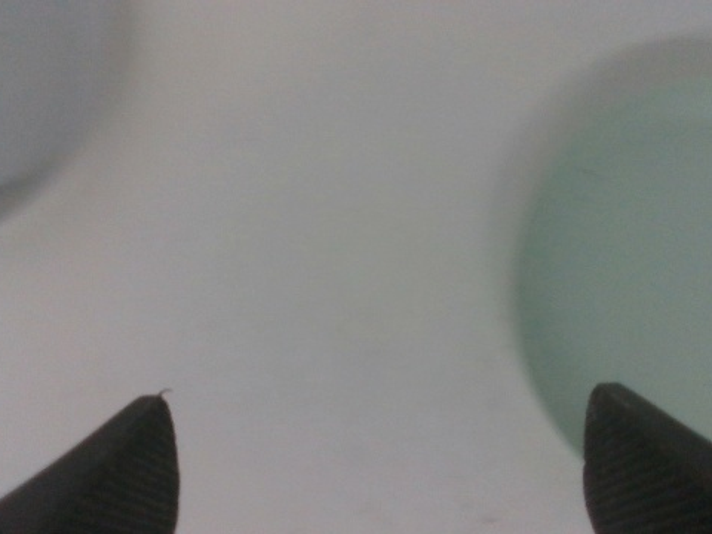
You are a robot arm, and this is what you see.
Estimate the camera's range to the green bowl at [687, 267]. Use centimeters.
That's 30.4 centimeters.
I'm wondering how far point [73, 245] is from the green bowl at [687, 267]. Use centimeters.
26.6 centimeters
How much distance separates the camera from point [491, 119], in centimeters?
The camera is 29.7 centimeters from point [491, 119].
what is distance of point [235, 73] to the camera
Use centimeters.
Approximately 28.3 centimeters.
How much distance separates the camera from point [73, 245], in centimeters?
It's about 27.4 centimeters away.
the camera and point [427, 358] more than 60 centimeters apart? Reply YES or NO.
NO
